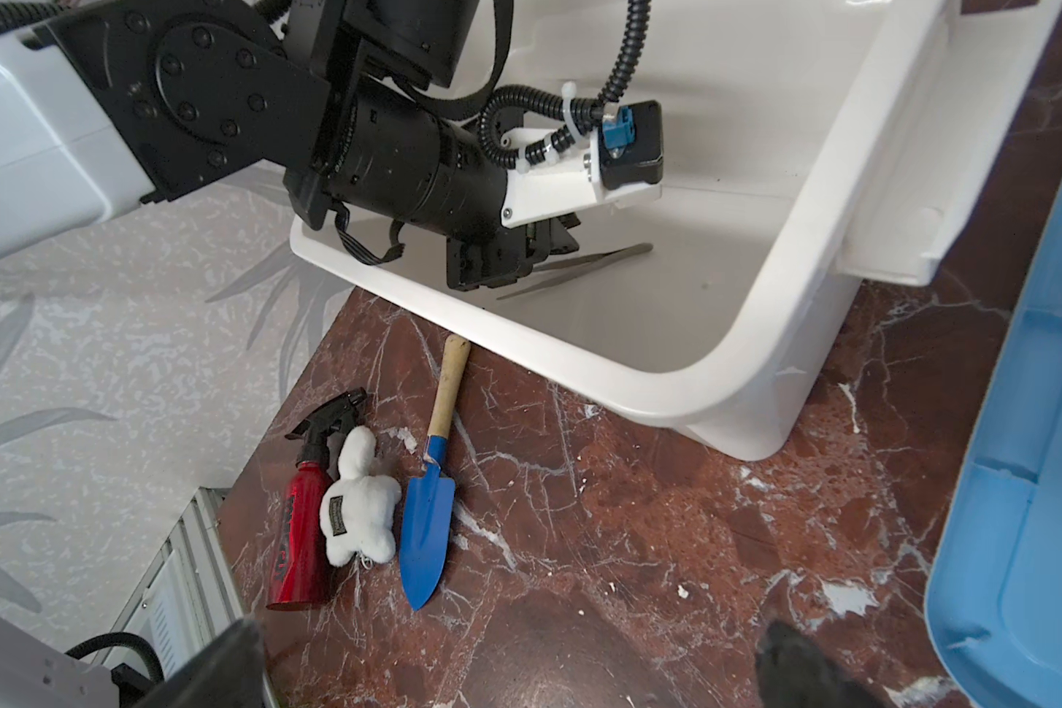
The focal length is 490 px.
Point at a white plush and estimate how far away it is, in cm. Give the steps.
Location: (368, 495)
Edge pixels: (324, 493), (398, 501)
Size in pixels = sqrt((398 - 324)^2 + (501 - 493)^2) = 74 px
Actual size: about 6.3 cm
Distance from the camera = focal length * actual size / size in pixels = 490 * 6.3 / 74 = 41.7 cm
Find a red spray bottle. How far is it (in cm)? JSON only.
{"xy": [299, 586], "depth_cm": 41.2}
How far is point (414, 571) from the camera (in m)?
0.390
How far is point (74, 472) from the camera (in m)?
0.557
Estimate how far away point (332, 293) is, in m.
0.662
